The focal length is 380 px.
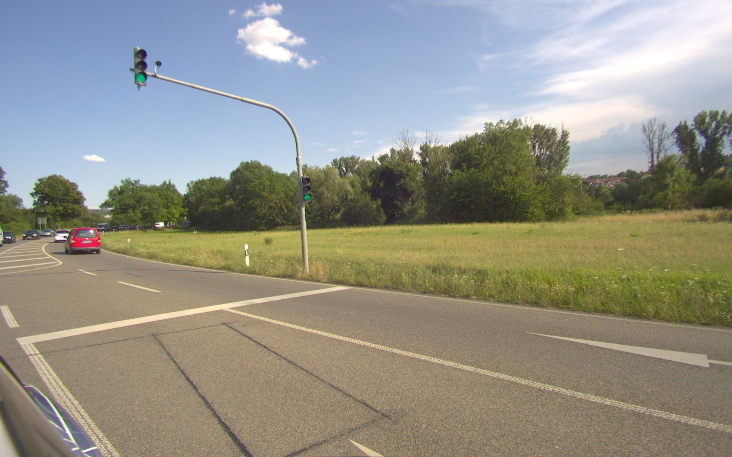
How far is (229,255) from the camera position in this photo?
18.7 m

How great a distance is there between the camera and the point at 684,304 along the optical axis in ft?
21.4

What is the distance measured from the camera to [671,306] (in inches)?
250

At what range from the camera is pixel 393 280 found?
10118 mm

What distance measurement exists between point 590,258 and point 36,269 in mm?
21118

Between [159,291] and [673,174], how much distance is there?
59711 mm

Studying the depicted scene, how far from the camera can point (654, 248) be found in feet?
37.7

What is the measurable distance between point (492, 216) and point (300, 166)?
39.5 metres

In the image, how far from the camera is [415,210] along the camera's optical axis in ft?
225

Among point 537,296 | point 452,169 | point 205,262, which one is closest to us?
point 537,296

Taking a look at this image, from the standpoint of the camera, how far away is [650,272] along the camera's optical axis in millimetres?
7702

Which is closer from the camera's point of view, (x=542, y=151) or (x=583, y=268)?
(x=583, y=268)

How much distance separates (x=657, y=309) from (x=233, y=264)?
1411 cm

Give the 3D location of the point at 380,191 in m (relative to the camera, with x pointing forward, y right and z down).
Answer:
(69.64, 3.73, -6.40)

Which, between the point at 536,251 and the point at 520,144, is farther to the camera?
the point at 520,144

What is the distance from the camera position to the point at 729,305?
6096mm

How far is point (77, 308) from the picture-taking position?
298 inches

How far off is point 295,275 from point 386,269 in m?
3.24

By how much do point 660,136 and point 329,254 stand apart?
73.3 m

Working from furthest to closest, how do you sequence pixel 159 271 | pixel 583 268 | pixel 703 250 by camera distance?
pixel 159 271 > pixel 703 250 > pixel 583 268

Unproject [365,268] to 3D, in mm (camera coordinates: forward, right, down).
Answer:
(11455, 140, 1214)

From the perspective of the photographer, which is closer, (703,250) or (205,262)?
(703,250)

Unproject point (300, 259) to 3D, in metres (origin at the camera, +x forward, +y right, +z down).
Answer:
(14.94, -2.34, 1.22)
